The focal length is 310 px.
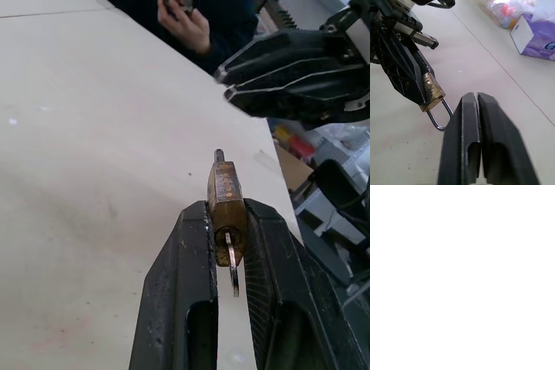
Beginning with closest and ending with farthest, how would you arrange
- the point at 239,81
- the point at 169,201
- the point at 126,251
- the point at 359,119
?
1. the point at 239,81
2. the point at 359,119
3. the point at 126,251
4. the point at 169,201

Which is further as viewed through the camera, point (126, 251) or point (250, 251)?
point (126, 251)

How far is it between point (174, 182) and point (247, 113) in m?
0.158

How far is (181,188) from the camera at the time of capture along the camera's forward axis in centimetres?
26.6

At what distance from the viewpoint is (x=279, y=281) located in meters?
0.061

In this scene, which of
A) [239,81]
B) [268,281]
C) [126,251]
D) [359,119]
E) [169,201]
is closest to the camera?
[268,281]

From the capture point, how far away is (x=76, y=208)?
185 millimetres

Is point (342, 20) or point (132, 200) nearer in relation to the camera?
point (342, 20)

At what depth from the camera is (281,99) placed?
112 mm

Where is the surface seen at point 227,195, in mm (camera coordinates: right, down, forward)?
(13, 3, 94)

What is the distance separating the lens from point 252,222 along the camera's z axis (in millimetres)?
83

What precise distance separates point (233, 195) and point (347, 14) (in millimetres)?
104

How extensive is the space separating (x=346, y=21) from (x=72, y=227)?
17.1 centimetres

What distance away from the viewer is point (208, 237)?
0.075 m

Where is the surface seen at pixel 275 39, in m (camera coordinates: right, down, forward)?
(0.035, -0.056, 0.115)

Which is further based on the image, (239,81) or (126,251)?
(126,251)

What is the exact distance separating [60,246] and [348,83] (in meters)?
0.159

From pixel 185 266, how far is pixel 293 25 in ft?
0.506

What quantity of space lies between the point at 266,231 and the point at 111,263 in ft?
0.385

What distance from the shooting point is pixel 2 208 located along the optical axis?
6.20 inches

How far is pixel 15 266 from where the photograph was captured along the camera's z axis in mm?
140

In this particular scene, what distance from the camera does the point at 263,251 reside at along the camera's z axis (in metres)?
0.070

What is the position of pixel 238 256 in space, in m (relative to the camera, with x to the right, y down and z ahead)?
(0.016, 0.021, 0.088)
